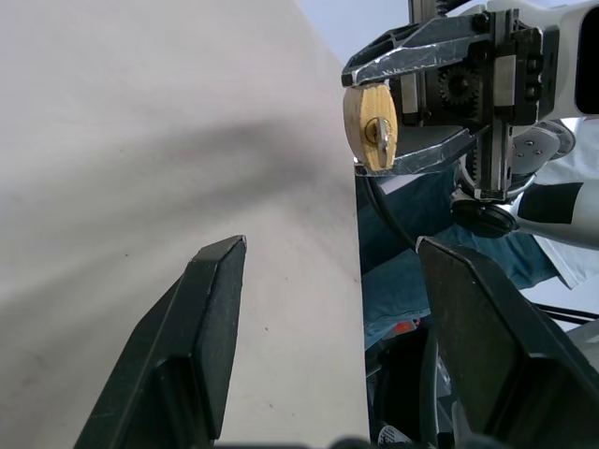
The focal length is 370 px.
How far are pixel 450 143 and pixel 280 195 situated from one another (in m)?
0.164

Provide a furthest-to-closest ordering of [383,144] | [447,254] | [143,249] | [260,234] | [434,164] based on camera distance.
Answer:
[260,234]
[143,249]
[434,164]
[383,144]
[447,254]

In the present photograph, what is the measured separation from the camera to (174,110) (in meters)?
0.238

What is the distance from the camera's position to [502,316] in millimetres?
66

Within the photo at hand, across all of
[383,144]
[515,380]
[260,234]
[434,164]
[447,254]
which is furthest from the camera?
[260,234]

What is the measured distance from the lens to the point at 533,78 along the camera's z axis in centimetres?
13.8

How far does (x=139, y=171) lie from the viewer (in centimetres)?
19.3

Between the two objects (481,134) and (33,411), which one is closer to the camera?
(33,411)

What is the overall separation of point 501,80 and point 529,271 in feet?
2.782

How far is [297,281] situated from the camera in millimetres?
259

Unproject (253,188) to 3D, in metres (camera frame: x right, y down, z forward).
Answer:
(-0.034, -0.028, 0.269)

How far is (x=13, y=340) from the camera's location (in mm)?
122

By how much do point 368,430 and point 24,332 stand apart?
21.0cm

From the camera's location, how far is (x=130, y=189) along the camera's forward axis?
18.4cm

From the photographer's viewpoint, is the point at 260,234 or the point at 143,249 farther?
the point at 260,234

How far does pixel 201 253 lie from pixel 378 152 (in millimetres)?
62

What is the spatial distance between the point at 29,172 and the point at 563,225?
1.339 feet

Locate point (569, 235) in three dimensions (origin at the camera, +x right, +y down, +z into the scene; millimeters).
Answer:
(253, 8, 341)

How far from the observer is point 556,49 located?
0.144 metres

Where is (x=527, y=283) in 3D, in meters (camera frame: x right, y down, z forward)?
(0.541, 0.137, 0.869)

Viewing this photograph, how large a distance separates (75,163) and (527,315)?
0.594ft

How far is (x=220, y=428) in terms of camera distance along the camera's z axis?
74mm

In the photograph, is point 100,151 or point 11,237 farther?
point 100,151
